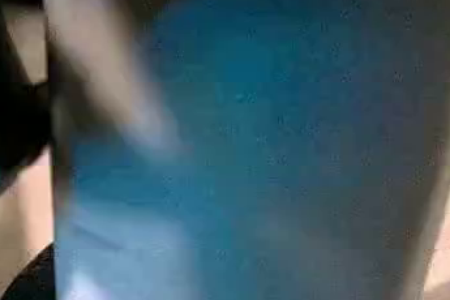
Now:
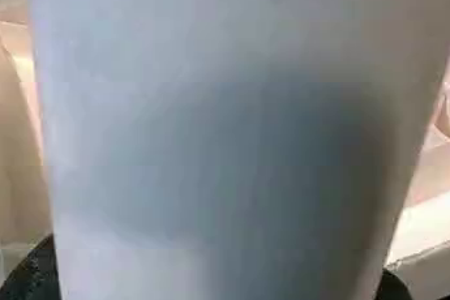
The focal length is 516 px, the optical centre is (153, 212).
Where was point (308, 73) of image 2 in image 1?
out of view
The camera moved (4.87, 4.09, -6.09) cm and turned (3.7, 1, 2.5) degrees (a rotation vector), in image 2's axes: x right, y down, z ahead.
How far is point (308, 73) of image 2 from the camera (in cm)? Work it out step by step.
Match in image 1: out of view, so can't triangulate
Depth ~ 4.3 cm
